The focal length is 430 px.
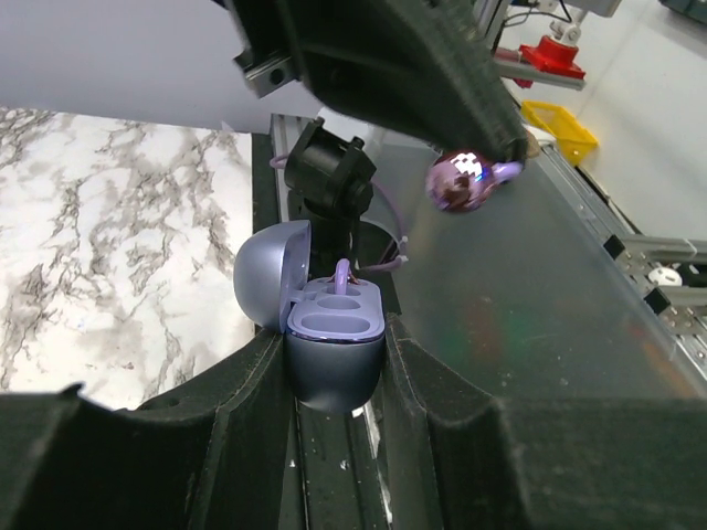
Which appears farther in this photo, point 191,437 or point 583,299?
point 583,299

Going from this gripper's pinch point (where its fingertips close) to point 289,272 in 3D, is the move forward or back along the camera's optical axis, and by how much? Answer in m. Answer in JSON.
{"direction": "back", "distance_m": 0.034}

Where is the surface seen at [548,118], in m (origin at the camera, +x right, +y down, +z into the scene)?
(1.268, -1.002, 2.837)

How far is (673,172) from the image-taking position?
2.149 m

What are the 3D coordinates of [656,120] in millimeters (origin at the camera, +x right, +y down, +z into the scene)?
(1569, -781, 2234)

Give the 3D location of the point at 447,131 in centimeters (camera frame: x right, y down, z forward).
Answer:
(2.8, -4.3, 13.3)

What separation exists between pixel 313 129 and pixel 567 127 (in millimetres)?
2793

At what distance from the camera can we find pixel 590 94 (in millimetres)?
2665

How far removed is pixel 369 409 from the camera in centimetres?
39.7

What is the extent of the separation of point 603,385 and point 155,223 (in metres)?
0.543

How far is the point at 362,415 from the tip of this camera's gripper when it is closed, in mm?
268

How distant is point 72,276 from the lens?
42.2 centimetres

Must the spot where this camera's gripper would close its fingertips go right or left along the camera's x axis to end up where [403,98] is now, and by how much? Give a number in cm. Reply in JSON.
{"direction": "right", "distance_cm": 2.2}

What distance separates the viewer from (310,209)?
0.474m

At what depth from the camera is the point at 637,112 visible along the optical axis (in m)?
2.341

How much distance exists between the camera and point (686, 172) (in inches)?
82.22

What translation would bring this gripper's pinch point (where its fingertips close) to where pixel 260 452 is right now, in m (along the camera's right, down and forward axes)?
(-0.015, 0.021, -0.054)

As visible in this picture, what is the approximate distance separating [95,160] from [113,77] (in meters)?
0.154

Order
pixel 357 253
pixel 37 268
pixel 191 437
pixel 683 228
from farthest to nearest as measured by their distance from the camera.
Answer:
pixel 683 228
pixel 357 253
pixel 37 268
pixel 191 437

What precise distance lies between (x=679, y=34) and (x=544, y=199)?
216.3 centimetres

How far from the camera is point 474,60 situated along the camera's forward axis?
0.382ft

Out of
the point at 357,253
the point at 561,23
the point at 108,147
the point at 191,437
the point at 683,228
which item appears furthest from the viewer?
the point at 683,228

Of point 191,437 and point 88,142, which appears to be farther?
point 88,142

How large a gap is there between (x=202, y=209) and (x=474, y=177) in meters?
0.473

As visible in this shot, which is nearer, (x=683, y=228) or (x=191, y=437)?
(x=191, y=437)

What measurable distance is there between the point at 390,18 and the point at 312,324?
8.7cm

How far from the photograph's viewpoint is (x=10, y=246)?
42.8 cm
